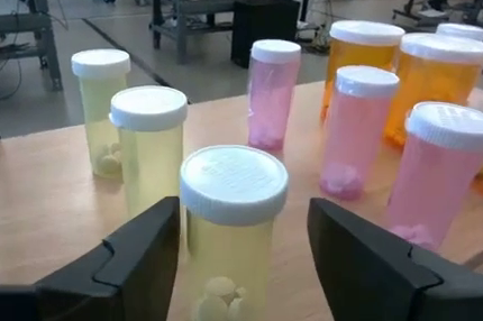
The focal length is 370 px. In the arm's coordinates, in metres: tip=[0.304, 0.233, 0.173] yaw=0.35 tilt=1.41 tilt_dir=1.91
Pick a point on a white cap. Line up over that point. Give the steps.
White cap: pixel (239, 205)
Where the gripper would land: (251, 215)
Error right in the picture ≈ -0.005 m
Error up in the picture ≈ -0.012 m (as if seen from straight overhead; perspective puts the point's pixel above the landing spot)
Picture right, in the arm's axes = (cos(yaw), sin(yaw)) = (cos(0.35), sin(0.35)) = (0.939, 0.343)
Picture up, in the arm's axes = (-sin(yaw), cos(yaw)) = (-0.343, 0.939)
Move = error right · picture right + error up · picture up = -0.005 · (0.939, 0.343) + (-0.012) · (-0.343, 0.939) = (-0.001, -0.013) m
Target = tip + move = (0.304, 0.233) + (-0.001, -0.013) = (0.303, 0.220) m
Length of the move = √((-0.001)² + (-0.013)²) = 0.013 m
Already lined up (within 0.02 m)? 0.013 < 0.02, so yes
